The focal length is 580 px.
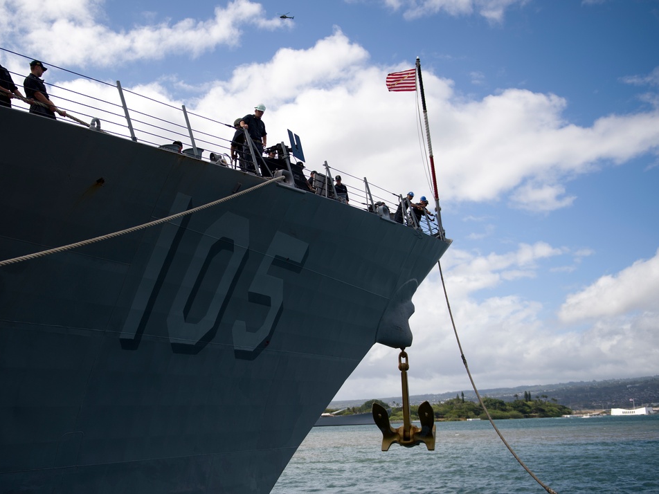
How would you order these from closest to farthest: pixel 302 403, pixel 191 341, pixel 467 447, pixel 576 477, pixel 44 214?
pixel 44 214, pixel 191 341, pixel 302 403, pixel 576 477, pixel 467 447

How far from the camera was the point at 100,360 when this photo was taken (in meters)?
7.36

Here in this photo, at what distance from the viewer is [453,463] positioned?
3228 centimetres

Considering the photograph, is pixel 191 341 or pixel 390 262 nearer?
pixel 191 341

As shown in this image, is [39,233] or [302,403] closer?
[39,233]

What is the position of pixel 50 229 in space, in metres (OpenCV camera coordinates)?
(-3.33, -0.21, 6.88)

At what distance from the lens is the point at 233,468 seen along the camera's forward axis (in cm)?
923

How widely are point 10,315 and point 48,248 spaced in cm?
88

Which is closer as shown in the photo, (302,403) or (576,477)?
(302,403)

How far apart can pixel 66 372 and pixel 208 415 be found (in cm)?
238

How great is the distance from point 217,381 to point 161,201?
291 cm

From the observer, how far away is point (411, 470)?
29380 mm

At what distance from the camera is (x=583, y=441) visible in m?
47.4

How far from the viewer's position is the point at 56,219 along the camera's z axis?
271 inches

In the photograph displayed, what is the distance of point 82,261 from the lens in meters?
7.09

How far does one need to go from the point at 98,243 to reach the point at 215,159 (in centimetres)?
208

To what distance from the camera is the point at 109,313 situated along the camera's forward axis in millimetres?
7367

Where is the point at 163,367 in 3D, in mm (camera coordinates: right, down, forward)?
(-2313, 1669, 8020)

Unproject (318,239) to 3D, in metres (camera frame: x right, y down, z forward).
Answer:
(-0.18, -0.12, 9.78)

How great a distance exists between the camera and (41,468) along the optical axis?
22.8ft

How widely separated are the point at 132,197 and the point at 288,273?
2960 millimetres

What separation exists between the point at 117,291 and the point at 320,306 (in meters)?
3.83

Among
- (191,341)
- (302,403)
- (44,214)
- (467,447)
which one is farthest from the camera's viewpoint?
(467,447)
